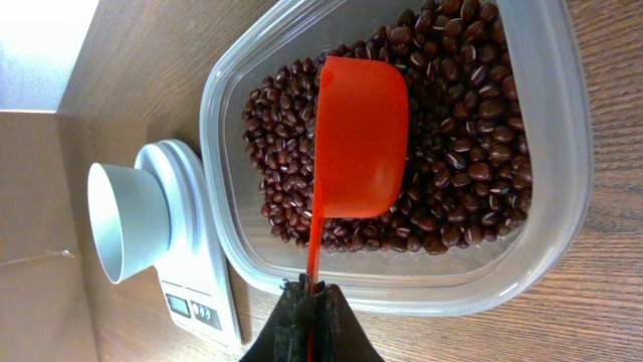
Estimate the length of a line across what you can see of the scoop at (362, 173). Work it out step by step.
Actual size ≈ 3.0 cm
Edges: (314, 170), (402, 177)
Size in pixels = √((402 − 314)² + (177 − 170)²) = 88 px
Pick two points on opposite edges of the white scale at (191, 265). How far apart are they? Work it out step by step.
Actual size ≈ 21.6 cm
Edges: (165, 141), (205, 338)
Size in pixels = √((205 − 165)² + (338 − 141)²) = 201 px
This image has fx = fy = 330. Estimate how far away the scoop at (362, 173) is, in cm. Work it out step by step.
Depth = focal length × actual size ÷ size in pixels = 330 × 3.0 ÷ 88 = 11.2 cm
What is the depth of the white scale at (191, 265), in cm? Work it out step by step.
Depth = focal length × actual size ÷ size in pixels = 330 × 21.6 ÷ 201 = 35.5 cm
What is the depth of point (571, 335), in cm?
13.4
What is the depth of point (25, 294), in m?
0.866
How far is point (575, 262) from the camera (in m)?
0.130
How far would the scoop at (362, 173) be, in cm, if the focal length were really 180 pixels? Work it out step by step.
Depth = focal length × actual size ÷ size in pixels = 180 × 3.0 ÷ 88 = 6.1 cm
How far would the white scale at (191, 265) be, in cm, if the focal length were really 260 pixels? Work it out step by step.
Depth = focal length × actual size ÷ size in pixels = 260 × 21.6 ÷ 201 = 27.9 cm
